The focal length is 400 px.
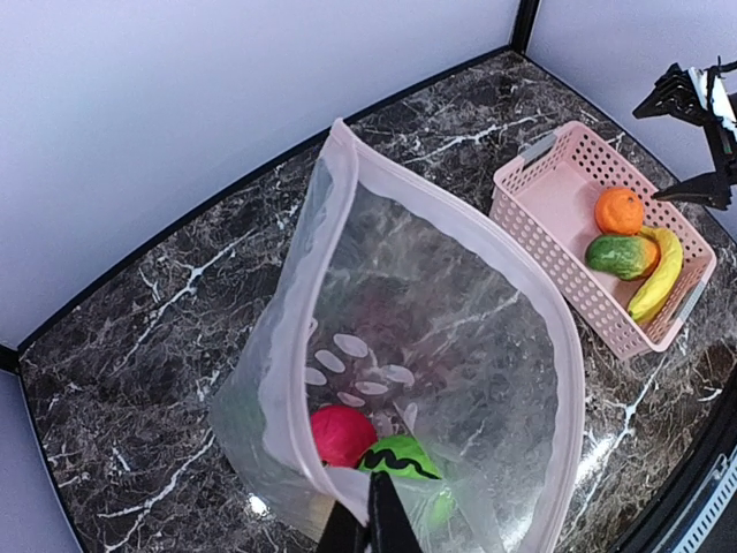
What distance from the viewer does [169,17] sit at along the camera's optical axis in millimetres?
339

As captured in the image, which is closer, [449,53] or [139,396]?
[139,396]

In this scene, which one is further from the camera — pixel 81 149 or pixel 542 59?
pixel 542 59

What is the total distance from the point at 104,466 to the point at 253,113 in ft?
1.74

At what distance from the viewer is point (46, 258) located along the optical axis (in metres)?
0.44

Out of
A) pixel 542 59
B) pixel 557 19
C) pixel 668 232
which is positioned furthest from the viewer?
pixel 542 59

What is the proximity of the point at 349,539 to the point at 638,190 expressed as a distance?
59.3 centimetres

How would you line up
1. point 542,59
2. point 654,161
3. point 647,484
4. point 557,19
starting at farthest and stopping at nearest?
1. point 542,59
2. point 557,19
3. point 654,161
4. point 647,484

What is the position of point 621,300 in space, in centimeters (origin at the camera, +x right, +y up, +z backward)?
(35.7, -3.0, -45.7)

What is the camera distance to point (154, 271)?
519 millimetres

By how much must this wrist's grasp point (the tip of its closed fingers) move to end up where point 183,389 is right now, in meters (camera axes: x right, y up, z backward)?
(-0.220, -0.085, -0.353)

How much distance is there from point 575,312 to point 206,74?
0.56 meters

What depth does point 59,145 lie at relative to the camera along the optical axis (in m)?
0.36

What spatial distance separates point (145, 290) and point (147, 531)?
327 millimetres

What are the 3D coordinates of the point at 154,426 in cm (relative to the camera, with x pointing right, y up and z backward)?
(-25.6, -18.6, -42.7)

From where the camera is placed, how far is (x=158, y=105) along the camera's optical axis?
1.360 feet

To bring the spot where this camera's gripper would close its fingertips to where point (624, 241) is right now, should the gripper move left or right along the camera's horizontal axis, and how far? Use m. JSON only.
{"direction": "right", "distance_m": 0.346}

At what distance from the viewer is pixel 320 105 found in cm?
58.5

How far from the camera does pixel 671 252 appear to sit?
0.41 metres

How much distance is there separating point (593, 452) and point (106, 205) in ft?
2.31

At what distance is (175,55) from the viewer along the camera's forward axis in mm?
380

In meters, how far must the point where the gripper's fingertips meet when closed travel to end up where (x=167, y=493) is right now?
0.43

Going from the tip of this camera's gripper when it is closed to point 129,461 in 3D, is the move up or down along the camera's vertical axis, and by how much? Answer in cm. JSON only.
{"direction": "down", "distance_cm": 17.9}

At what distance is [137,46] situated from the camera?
34.1 centimetres

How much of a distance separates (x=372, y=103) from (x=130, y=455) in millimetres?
661

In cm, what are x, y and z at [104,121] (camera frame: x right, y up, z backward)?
(-30.5, 18.7, -38.0)

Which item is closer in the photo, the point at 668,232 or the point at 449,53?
the point at 668,232
